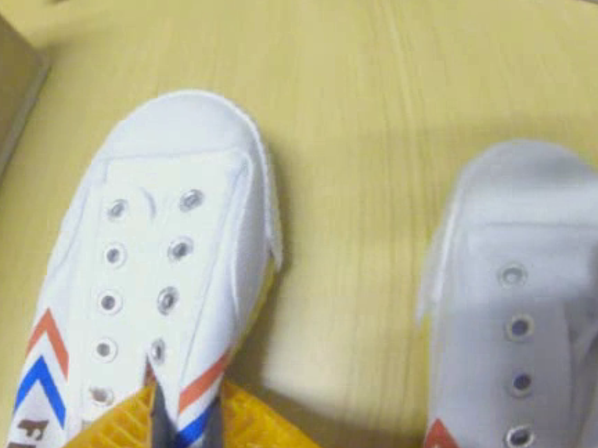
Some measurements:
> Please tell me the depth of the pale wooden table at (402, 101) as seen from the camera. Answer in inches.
8.8 inches
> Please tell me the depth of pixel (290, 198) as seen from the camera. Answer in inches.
8.3 inches
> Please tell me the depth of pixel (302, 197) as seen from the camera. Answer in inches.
8.3 inches
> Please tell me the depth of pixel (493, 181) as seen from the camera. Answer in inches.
6.1 inches
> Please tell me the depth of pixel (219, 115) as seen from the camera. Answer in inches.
6.5 inches
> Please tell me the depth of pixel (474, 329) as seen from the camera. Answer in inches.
5.3 inches
